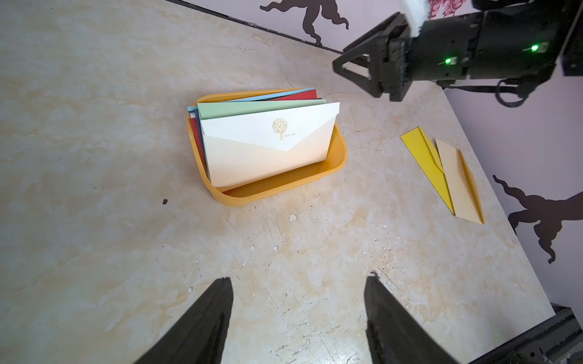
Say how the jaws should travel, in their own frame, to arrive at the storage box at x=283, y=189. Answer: left: 1.4 centimeters; down: 6.2 centimeters; forward: 19.0 centimeters
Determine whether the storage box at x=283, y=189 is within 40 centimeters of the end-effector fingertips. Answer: yes
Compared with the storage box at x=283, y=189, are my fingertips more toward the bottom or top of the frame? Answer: bottom
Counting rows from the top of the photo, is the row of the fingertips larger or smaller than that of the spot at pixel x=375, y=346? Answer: smaller
